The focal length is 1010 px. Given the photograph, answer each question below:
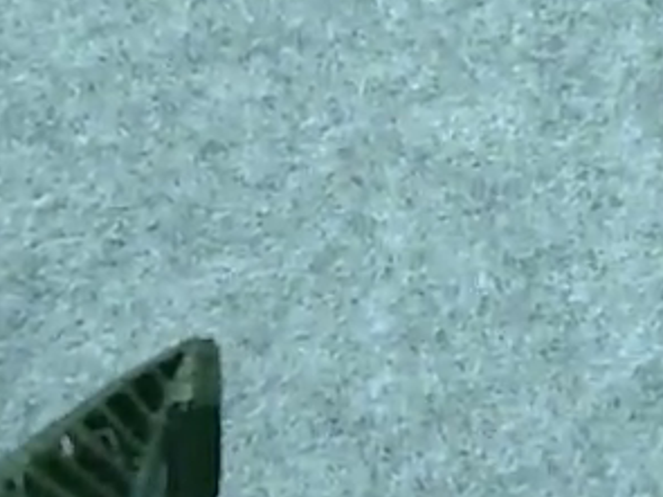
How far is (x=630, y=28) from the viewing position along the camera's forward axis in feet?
0.714

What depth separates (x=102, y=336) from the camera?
18.2 centimetres

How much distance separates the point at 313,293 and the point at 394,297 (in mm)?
16

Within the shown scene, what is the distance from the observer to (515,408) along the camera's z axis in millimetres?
193

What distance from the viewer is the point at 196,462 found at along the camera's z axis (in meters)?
0.118

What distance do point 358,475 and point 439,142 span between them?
67mm

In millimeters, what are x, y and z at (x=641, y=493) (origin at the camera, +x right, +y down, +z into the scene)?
(57, 45, 193)

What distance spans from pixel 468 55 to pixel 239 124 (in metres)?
0.051

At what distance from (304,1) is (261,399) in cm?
8.1

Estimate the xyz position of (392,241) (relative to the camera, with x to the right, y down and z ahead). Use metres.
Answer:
(0.012, -0.001, 0.196)

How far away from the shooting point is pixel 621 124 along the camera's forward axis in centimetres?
21.1

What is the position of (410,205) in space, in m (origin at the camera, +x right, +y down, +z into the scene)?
(0.015, -0.008, 0.199)

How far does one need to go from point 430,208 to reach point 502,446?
0.153 feet

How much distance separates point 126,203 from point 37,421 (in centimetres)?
4.2

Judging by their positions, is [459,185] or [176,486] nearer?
[176,486]

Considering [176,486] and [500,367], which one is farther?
[500,367]

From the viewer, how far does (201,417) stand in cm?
11.7

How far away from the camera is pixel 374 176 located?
7.83 inches

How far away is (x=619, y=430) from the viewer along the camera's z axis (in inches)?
7.70

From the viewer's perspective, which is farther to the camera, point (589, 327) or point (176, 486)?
point (589, 327)

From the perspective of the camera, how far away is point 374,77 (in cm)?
20.4
